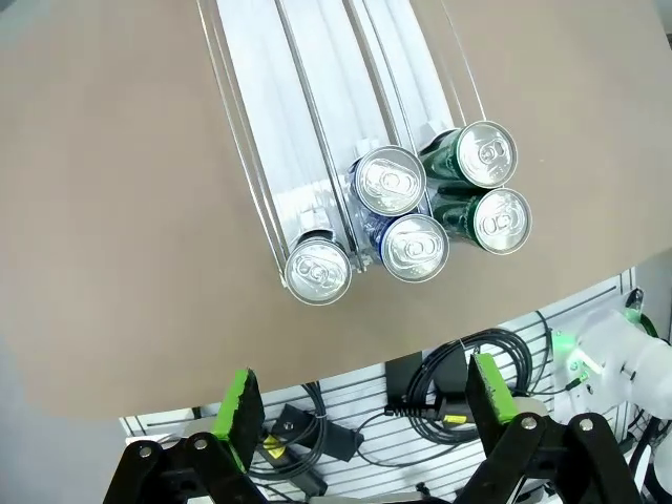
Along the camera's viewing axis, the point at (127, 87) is 375 millimetres out.
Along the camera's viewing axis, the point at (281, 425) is 601 millimetres out.
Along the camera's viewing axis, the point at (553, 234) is 420 millimetres out.
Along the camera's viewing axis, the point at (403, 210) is 269 millimetres out.
